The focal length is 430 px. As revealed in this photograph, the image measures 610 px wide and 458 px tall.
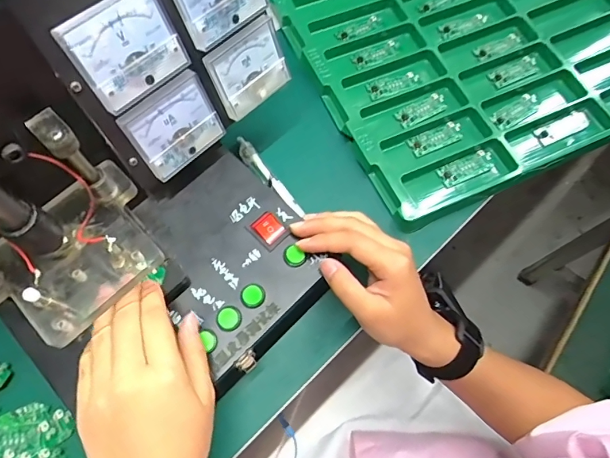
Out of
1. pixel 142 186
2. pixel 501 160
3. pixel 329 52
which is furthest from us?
pixel 329 52

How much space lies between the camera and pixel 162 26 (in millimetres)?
281

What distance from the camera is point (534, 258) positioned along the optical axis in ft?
3.616

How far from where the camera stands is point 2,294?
0.847 ft

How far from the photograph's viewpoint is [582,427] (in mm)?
340

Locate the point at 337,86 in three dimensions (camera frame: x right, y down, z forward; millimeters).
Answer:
(34, -147, 444)

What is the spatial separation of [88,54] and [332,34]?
304 mm

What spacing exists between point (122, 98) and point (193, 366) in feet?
0.590

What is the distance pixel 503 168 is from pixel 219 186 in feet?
0.894

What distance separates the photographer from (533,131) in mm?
440

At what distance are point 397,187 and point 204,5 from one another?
0.219 meters

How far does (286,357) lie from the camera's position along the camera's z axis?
1.197ft

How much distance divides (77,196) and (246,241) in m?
0.124

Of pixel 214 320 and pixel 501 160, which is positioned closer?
pixel 214 320

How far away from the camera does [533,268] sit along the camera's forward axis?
1.041m

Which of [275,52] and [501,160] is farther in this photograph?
[501,160]

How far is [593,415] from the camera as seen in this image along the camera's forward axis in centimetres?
35.1

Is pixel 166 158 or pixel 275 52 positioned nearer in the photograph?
pixel 166 158

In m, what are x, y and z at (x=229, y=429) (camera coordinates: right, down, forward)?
(-0.062, 0.164, 0.351)

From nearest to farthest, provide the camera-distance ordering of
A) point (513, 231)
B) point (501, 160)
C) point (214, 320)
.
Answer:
point (214, 320)
point (501, 160)
point (513, 231)

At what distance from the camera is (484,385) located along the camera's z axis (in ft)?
1.246

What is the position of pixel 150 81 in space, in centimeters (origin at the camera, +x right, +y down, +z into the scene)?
(-10.3, -9.8, 28.6)

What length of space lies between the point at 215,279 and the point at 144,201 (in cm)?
9.2
